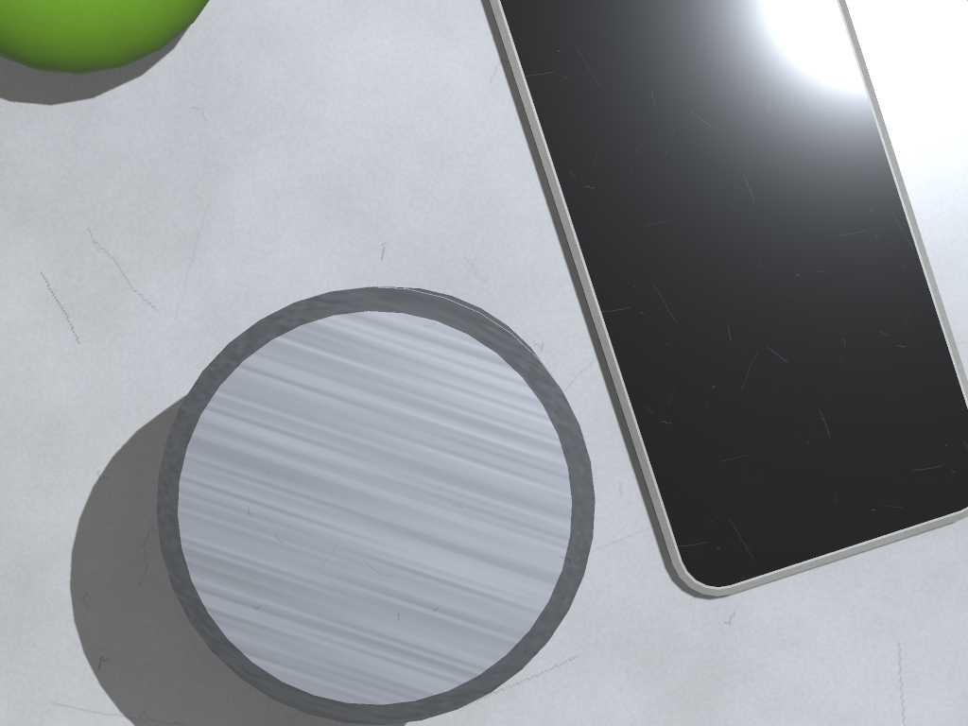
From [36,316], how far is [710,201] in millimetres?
140

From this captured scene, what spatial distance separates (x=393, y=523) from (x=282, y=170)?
0.426 feet

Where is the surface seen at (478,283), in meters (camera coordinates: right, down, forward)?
(-0.001, -0.016, 0.582)

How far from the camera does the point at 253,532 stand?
18.62 inches

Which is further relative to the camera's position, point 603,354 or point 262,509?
point 603,354

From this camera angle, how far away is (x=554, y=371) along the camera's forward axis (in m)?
0.58

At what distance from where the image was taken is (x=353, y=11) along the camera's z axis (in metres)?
0.58

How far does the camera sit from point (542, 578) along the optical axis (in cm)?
47.3

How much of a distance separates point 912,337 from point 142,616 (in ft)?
0.55

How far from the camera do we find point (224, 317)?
58.2cm

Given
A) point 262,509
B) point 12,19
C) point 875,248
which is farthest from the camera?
point 875,248

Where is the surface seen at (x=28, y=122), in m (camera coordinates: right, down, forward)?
(-0.094, -0.049, 0.581)

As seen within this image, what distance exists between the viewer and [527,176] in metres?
0.58

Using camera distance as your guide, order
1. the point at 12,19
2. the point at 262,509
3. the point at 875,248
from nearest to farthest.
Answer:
1. the point at 262,509
2. the point at 12,19
3. the point at 875,248

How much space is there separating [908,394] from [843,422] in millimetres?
14

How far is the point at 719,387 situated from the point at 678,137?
0.168ft

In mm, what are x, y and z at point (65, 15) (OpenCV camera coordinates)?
(-78, -65, 529)

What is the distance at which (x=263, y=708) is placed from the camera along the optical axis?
0.58 meters

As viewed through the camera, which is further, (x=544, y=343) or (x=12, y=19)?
(x=544, y=343)

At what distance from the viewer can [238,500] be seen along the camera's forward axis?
473 millimetres

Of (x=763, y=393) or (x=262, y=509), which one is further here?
(x=763, y=393)

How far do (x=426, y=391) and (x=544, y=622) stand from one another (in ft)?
0.14

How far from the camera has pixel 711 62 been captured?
0.57 meters
